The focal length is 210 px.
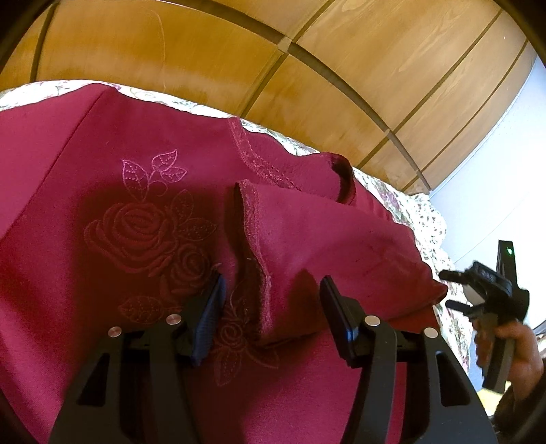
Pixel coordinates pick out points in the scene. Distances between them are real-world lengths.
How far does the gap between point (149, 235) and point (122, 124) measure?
82 millimetres

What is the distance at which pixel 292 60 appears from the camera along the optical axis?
0.25 meters

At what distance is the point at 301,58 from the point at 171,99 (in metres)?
0.21

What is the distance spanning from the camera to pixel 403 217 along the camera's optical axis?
50.8cm

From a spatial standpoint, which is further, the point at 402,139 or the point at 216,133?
the point at 402,139

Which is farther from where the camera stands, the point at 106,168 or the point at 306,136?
the point at 306,136

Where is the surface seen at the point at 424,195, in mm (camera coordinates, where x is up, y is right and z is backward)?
(170, 778, -868)

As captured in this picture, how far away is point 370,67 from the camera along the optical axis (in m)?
0.28

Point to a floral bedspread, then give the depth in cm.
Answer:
(427,219), 76.0 cm

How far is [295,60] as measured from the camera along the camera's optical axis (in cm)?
25.1

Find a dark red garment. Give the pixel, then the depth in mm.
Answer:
(102, 191), 72 mm

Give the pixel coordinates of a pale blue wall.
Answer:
(505,154)

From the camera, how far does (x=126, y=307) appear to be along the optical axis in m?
0.06

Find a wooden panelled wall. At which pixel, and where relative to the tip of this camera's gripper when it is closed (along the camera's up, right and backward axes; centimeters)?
(239, 51), offset (28.4, -4.6, -8.6)

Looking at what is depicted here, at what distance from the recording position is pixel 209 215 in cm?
10.3

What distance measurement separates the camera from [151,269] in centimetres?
7.6

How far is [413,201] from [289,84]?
0.75 metres

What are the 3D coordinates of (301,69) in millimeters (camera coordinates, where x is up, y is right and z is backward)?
(257, 48, -268)

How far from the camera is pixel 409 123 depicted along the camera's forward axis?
0.44m

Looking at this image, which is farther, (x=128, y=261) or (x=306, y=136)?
(x=306, y=136)

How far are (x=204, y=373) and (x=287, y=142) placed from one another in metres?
0.27
